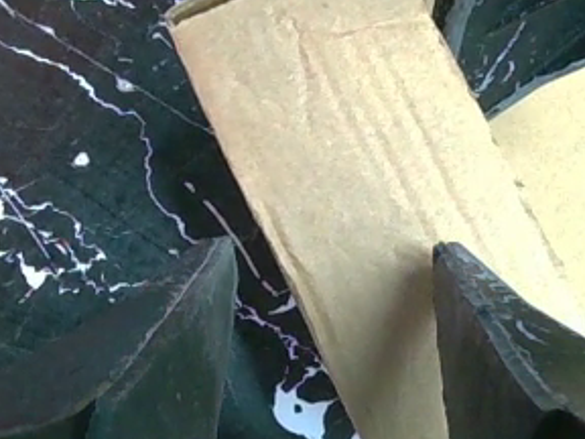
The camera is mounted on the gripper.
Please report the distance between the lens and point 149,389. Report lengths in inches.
3.6 inches.
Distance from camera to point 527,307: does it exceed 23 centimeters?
No.
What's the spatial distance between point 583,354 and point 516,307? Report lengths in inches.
0.7 inches.
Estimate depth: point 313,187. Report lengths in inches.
6.1 inches.
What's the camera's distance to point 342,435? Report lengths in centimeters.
23.3 centimeters.
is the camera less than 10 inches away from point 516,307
Yes.
